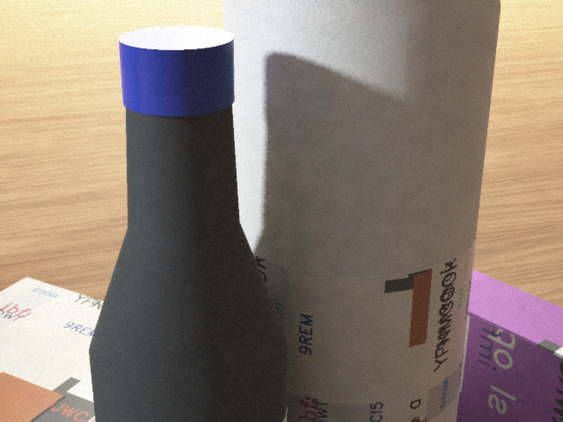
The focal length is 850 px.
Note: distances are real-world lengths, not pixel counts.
Next, the distance between the spot at (195, 246) and the spot at (15, 230).
Answer:
47.0 centimeters
Next, the distance between the spot at (225, 184) and the spot at (186, 18).
Answer:
130.4 centimeters
Next, the distance between the spot at (485, 301) and the spot at (122, 323).
Answer:
19.4 centimeters
How far back from the lens is the spot at (122, 323)?
Answer:
23.5 centimeters
How much distance separates the camera from the spot at (485, 301)?
Answer:
37.5 centimeters
Please tell me the depth of the spot at (186, 18) as seen from the camera.
Answer:
148.1 centimeters
Let me know the depth of the spot at (15, 230).
Answer:
66.0 centimeters
Quick one: depth of the spot at (225, 184)?
Answer:
22.9 centimeters
